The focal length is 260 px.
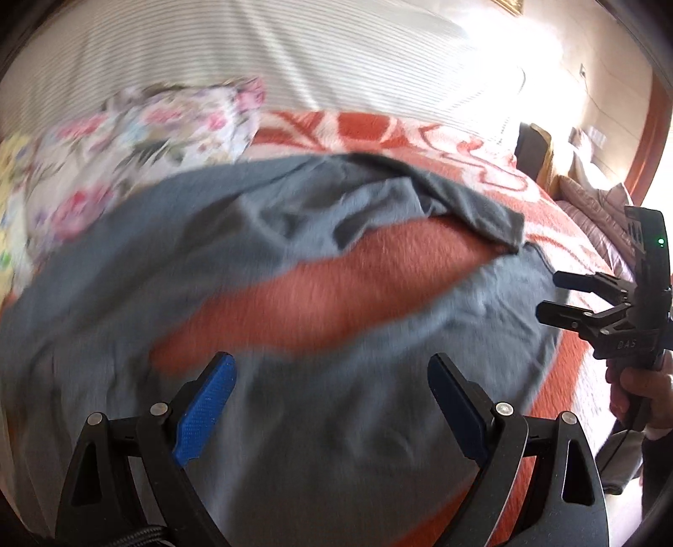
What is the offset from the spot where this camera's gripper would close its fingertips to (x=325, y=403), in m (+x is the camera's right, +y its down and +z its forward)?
(-0.005, 0.056, 0.051)

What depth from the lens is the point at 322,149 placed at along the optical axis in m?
0.447

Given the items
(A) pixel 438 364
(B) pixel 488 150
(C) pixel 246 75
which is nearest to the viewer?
(A) pixel 438 364

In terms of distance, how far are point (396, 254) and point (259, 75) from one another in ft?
1.266

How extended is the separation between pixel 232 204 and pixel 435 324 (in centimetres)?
23.8

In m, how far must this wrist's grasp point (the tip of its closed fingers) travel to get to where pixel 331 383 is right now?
0.072

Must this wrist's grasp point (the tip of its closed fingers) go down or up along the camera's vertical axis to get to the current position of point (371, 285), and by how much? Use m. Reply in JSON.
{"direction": "up", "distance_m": 0.033}

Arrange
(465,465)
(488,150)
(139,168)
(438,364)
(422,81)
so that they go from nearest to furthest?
(438,364) → (465,465) → (139,168) → (422,81) → (488,150)

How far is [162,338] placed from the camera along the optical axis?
188 millimetres

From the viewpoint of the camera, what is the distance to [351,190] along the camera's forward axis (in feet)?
1.018

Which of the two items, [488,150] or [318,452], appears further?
[488,150]

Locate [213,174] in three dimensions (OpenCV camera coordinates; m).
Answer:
(-0.145, -0.132, 0.274)

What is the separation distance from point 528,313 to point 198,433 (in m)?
0.330

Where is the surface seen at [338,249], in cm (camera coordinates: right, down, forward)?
(0.8, -3.7, 28.4)

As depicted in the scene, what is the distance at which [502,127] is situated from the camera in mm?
552

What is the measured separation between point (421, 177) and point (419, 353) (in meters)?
0.250

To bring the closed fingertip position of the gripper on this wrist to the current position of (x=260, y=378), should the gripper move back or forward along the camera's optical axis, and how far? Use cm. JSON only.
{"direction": "forward", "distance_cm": 4.5}

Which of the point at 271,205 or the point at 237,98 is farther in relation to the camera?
the point at 237,98

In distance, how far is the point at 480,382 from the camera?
0.194 meters

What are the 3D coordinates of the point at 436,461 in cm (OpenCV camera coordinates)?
(8.3, 14.1, 15.8)

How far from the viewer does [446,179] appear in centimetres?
33.8

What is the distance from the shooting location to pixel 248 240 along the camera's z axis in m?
0.227

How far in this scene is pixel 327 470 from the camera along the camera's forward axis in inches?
5.98

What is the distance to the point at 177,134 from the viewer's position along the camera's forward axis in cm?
25.6

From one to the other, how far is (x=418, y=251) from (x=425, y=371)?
14.3cm

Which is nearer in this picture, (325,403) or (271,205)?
(325,403)

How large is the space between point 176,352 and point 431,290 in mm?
250
